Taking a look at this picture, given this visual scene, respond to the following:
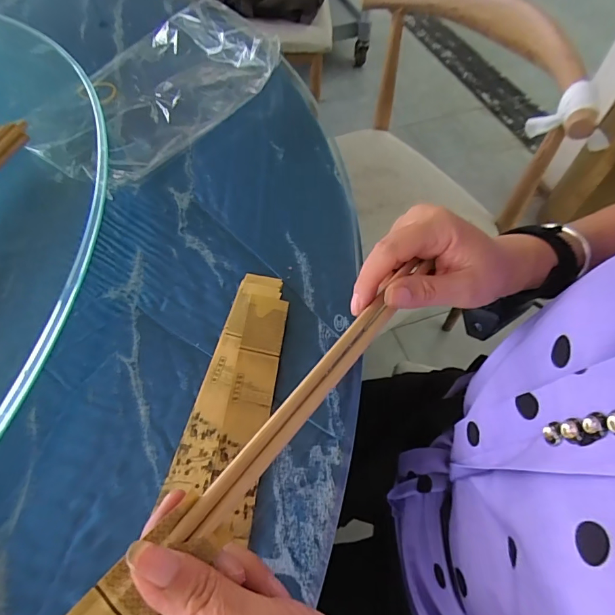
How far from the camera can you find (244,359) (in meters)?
0.294

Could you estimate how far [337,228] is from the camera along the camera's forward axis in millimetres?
384

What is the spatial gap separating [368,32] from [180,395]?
71.21 inches

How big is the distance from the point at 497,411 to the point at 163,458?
0.220 meters

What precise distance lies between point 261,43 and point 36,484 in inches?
19.36

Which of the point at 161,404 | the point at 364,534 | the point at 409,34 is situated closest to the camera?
the point at 161,404

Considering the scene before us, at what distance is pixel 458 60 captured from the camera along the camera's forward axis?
1.825m

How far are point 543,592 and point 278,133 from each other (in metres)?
0.428

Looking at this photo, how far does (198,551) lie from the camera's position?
0.169 meters

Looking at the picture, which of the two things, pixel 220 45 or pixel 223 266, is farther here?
pixel 220 45

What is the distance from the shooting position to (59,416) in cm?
29.1

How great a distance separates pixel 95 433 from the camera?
0.284 meters

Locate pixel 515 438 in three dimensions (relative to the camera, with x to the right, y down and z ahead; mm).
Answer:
(120, 76, 249)

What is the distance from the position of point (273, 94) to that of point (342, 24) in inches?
56.17

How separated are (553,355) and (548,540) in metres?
0.092

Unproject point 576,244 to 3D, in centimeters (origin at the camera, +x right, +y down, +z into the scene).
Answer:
(20.9, -4.9, 33.0)

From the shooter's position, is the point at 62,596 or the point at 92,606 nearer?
the point at 92,606

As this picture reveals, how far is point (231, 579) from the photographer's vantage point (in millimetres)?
165

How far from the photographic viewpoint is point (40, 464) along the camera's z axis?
0.900 ft

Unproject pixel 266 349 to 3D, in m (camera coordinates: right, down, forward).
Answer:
(-0.030, 0.030, 0.302)

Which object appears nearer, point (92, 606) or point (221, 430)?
point (92, 606)

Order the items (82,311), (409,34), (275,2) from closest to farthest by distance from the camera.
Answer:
(82,311) < (275,2) < (409,34)

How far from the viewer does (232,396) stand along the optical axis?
28.1 cm
